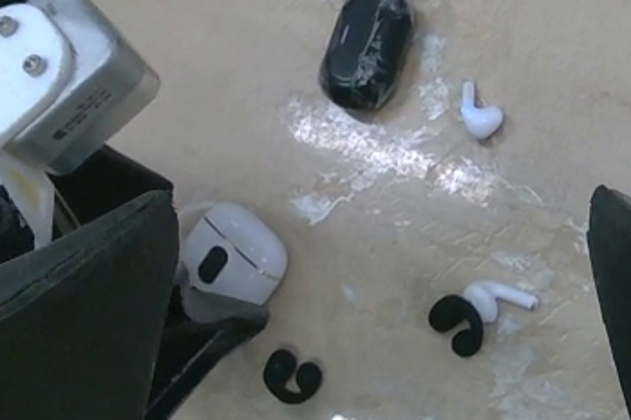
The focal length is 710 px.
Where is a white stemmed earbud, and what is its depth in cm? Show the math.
Position in the image: (483, 118)
Edges: (462, 98), (495, 132)
Size in the image = sqrt((495 - 462)**2 + (132 - 98)**2) = 47 px
Real size ~ 2.3 cm
Distance = focal length * real size / size in the image = 710 * 2.3 / 47 = 34.7 cm
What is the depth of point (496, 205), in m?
0.328
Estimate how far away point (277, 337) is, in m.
0.344
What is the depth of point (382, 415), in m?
0.315
